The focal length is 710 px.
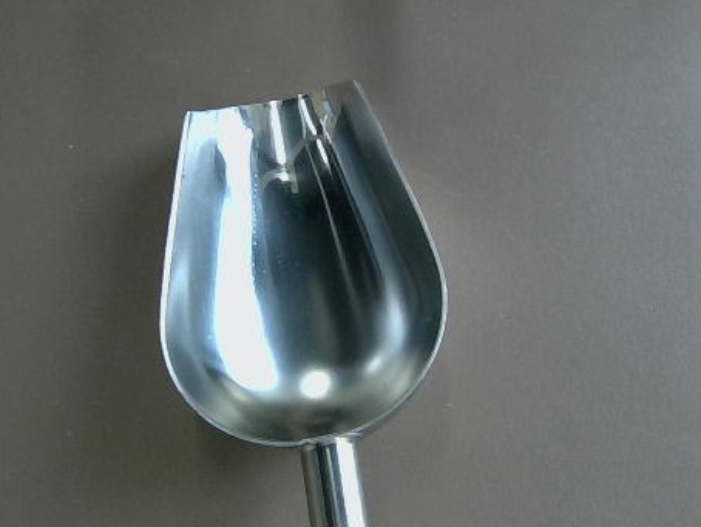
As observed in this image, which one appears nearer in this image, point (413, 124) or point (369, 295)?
point (369, 295)

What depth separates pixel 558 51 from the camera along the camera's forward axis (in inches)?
11.62

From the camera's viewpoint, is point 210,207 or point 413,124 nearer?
point 210,207

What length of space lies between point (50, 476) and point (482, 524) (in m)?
0.17

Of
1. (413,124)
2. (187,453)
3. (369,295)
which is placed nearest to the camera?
(369,295)

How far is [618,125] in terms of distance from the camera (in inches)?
11.24

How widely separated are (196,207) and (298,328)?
0.06m

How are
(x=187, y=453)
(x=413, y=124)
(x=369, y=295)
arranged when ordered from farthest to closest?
(x=413, y=124) → (x=187, y=453) → (x=369, y=295)

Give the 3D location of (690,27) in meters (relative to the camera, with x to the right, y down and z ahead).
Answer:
(0.140, -0.097, 0.292)

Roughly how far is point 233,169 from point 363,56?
0.08 m

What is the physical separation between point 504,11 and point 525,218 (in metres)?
0.09

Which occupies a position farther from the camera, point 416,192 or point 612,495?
point 416,192

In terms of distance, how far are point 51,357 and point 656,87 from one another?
0.873 feet

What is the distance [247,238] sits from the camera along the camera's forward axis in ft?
0.87

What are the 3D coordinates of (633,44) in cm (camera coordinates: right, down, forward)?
(11.7, -9.0, 29.3)

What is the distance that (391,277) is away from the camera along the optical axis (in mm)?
251

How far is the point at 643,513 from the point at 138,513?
0.614 feet

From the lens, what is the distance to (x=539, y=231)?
279 millimetres

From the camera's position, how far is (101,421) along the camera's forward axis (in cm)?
28.0

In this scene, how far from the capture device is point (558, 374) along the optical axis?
0.27 metres

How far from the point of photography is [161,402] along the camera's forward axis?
0.915 feet

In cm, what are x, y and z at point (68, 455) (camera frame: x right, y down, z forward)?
(-10.9, 7.4, 27.8)

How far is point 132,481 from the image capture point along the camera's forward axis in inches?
10.75
